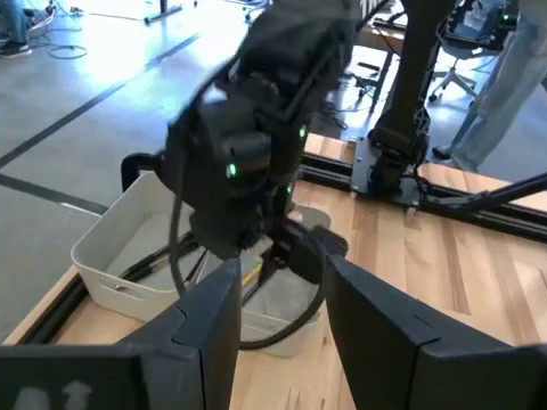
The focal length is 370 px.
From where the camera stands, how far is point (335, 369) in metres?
0.430

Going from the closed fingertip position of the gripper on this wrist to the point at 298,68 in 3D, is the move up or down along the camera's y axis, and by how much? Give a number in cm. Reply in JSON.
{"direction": "up", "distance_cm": 11.7}

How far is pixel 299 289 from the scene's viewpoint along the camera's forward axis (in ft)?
1.663

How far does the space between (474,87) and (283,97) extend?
3.863 m

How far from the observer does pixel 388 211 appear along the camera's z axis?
2.227 feet

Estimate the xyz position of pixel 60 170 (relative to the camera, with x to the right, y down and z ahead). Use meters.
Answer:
(-1.176, -0.192, 1.956)

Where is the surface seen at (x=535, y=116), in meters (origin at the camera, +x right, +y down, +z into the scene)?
(2.298, -0.778, 3.407)

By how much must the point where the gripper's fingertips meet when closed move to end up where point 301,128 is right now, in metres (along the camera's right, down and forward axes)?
(0.019, -0.080, 0.182)

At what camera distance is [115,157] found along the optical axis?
6.933 feet

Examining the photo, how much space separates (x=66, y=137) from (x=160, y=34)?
7.310 feet

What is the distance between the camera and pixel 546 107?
11.864 ft

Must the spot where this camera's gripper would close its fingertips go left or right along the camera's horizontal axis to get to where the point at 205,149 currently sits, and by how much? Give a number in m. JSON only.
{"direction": "left", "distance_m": 0.050}

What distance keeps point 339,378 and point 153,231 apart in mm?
321

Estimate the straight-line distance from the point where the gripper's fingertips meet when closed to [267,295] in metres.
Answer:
0.395

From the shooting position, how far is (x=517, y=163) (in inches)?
105.73

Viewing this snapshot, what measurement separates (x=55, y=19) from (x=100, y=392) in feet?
16.073

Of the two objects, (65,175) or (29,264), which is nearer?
(29,264)

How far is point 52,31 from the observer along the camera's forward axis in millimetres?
3584

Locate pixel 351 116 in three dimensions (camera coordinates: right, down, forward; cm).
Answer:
(55.9, -63.9, 272.6)

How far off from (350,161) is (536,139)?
2.968 meters

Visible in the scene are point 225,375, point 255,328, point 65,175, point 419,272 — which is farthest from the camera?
point 65,175

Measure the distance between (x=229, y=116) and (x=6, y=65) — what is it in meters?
3.557

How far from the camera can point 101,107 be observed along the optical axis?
2549 millimetres

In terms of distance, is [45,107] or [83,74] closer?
[45,107]

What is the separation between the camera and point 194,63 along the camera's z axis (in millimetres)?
3415

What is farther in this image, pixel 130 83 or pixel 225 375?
pixel 130 83

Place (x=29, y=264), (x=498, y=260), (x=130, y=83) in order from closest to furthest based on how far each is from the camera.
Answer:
(x=498, y=260)
(x=29, y=264)
(x=130, y=83)
